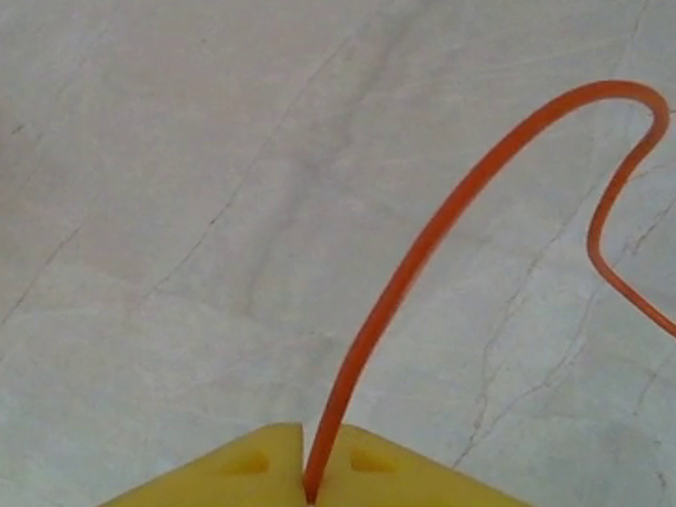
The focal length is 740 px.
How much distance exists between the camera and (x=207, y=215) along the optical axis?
19.4 centimetres

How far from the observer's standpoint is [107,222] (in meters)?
0.202

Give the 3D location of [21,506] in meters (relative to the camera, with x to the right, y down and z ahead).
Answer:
(-0.079, 0.063, 0.186)

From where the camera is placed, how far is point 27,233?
0.687 feet

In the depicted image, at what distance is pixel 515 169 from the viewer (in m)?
0.174

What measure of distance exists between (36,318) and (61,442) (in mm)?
35

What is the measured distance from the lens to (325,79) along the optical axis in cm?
19.6

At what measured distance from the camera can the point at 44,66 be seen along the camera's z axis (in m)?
0.226

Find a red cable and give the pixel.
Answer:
(459, 205)

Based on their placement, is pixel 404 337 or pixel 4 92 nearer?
pixel 404 337

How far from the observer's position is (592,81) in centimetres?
17.5

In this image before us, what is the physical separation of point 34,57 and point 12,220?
56 mm

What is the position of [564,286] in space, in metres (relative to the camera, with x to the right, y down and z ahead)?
(0.049, 0.007, 0.164)

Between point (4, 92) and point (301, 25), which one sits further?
point (4, 92)

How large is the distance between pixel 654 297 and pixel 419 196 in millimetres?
56

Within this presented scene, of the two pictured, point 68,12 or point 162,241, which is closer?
point 162,241

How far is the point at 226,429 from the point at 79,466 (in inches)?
1.58

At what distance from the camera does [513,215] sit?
0.172 meters
